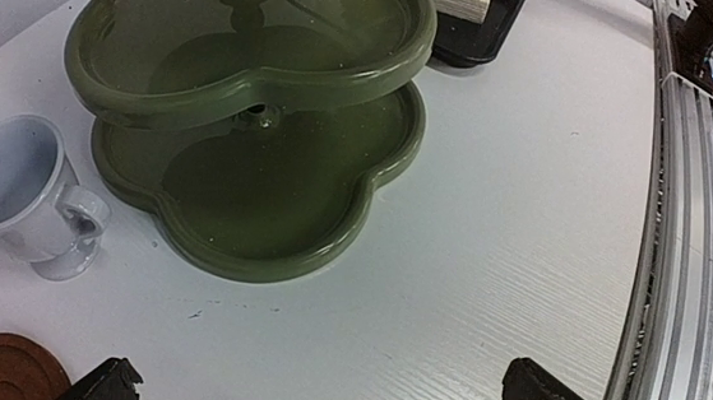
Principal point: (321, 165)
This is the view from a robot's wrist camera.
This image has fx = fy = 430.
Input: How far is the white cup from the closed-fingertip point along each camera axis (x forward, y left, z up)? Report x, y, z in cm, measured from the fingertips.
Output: (16.2, 21.7, 3.4)
